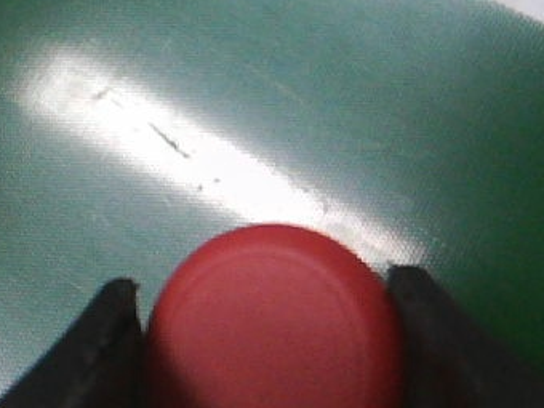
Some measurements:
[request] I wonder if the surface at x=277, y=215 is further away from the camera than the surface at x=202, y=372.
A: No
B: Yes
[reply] B: Yes
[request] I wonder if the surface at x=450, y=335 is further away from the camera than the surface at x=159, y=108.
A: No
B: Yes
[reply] A: No
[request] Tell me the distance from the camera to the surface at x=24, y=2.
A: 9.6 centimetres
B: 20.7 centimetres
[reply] B: 20.7 centimetres
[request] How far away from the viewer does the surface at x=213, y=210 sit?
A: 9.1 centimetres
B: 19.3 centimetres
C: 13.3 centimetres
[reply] B: 19.3 centimetres
